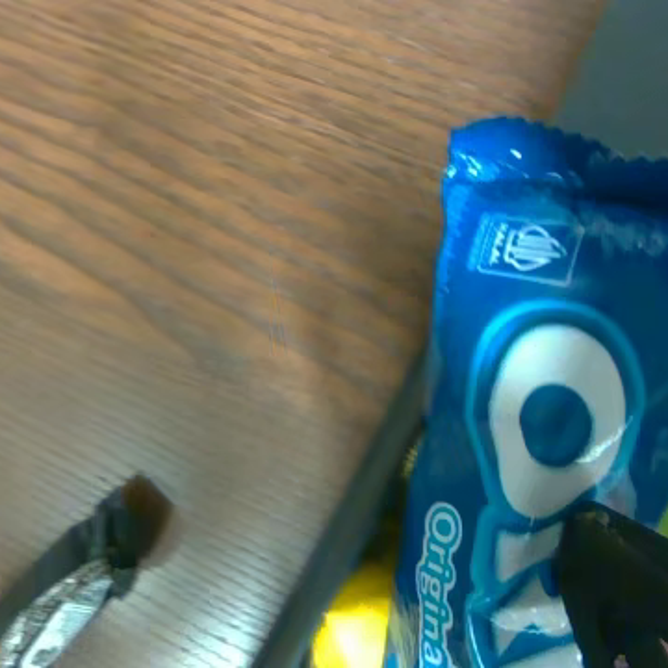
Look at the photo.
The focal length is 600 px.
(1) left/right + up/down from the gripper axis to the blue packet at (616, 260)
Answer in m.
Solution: The sideways and vertical offset from the gripper's axis to the blue packet at (616, 260) is 0.055 meters to the right and 0.042 meters up.
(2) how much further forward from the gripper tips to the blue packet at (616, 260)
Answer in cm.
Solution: About 1.9 centimeters, forward only.
